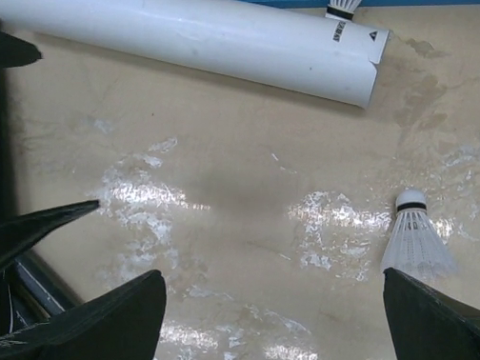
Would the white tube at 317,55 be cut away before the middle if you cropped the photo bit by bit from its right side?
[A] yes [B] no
A
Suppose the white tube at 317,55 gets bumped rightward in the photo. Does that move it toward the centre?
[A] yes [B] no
B
